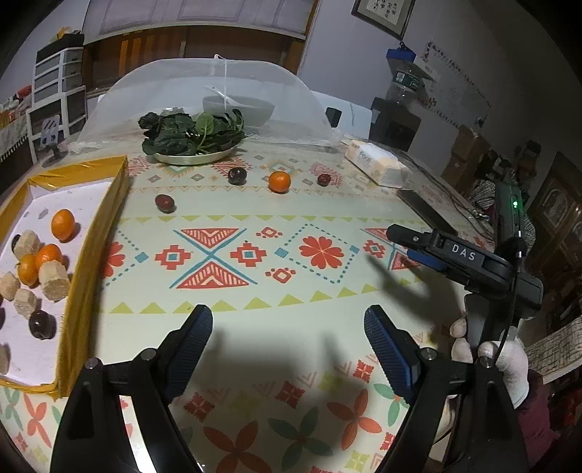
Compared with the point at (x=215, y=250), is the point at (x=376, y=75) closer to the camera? No.
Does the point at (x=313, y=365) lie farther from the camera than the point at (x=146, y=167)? No.
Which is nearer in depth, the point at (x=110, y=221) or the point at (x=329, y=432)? point at (x=329, y=432)
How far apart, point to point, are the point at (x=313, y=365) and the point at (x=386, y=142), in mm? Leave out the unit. 1675
